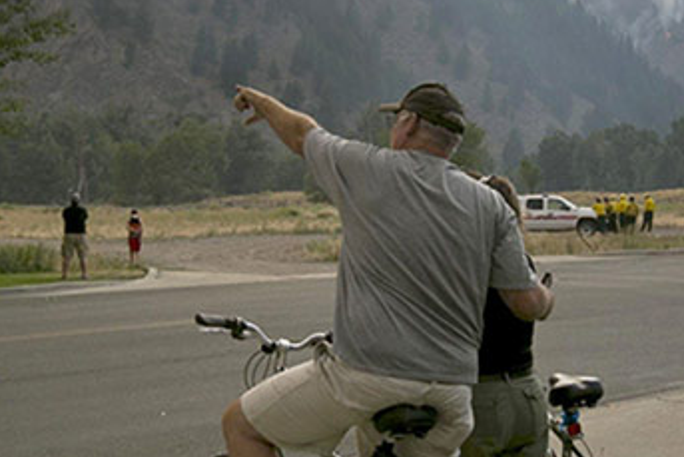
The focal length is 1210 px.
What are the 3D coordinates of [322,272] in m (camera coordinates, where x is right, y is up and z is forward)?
(-0.46, -1.04, 28.55)

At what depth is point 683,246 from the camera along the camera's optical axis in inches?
1470

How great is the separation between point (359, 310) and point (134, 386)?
7587 millimetres

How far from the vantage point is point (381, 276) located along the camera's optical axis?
141 inches

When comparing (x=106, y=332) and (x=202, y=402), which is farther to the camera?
(x=106, y=332)

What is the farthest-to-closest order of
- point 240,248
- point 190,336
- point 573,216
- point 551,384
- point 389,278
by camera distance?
1. point 573,216
2. point 240,248
3. point 190,336
4. point 551,384
5. point 389,278

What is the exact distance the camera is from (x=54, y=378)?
1135 cm

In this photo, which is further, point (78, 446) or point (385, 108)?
point (78, 446)

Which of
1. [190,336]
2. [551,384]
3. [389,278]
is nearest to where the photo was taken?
[389,278]

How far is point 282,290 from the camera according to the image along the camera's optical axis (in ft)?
72.2

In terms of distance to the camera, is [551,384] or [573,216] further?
[573,216]

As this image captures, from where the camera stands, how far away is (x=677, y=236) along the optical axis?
150 ft

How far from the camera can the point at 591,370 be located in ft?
37.9

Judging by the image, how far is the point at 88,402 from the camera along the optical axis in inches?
395

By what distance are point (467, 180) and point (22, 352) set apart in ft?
34.5

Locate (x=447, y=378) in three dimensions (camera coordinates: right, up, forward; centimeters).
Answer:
(31, -44, 355)

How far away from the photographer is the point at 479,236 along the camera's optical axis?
3.63 metres

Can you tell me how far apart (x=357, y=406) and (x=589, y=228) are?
162 ft

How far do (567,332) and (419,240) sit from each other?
11.4m

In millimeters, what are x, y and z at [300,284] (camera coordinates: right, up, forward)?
(-812, -1095, 23676)

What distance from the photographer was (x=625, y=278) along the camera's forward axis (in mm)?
24373

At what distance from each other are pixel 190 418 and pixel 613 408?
10.6 ft

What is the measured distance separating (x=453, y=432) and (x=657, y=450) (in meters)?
4.27
